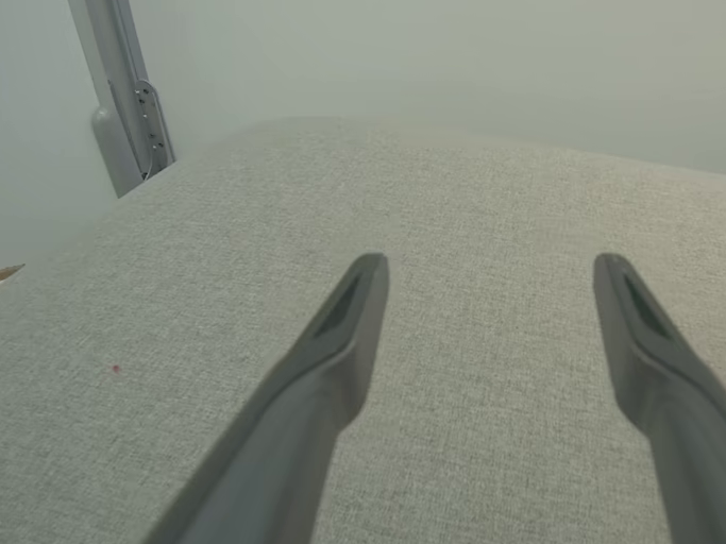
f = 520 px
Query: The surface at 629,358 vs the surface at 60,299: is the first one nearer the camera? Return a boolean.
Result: true
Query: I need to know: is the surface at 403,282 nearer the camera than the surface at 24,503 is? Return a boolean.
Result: false
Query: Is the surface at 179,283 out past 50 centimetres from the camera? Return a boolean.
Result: false
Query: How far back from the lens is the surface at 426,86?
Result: The camera is separated from the surface at 426,86 by 72.0 centimetres.
